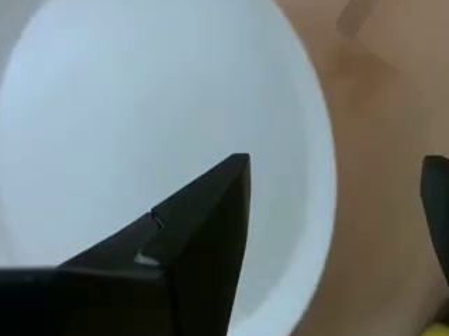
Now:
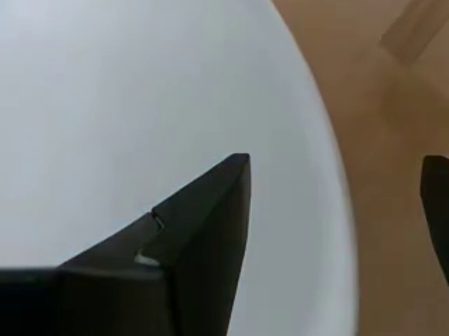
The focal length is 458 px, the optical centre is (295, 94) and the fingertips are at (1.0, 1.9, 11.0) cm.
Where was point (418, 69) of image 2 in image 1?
[360, 39]
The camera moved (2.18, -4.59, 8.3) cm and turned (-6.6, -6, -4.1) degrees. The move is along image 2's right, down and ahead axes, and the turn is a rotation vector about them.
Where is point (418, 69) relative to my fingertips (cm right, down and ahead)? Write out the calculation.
Match in image 1: (360, 39)
Lens distortion: small
Without the rotation = (360, 39) rotated by (6.6, 6, 4.1) degrees = (418, -10)
Disparity in y = -10 − 69 = -79 px
Pixels from centre = -10 − 94 = -104 px
Depth = (focal length × move down − pixels from centre × move ahead) ÷ disparity = (458 × (-4.59) − (-104) × 8.3) ÷ (-79) = (-2102.22 − (-863.2)) ÷ (-79) = -1239.02 ÷ (-79) = 15.7 cm
Right of the camera = (x − centre x) × depth ÷ focal length = (418 − 295) × 15.7 ÷ 458 = 4.2 cm
Down from the camera = (y − centre y) × depth ÷ focal length = (69 − 94) × 15.7 ÷ 458 = -0.9 cm
Offset = (right, down, depth) − fingertips = (4.2, -0.9, 15.7) − (1.0, 1.9, 11.0) = (3.2, -2.8, 4.7) cm
Between the fingers? no
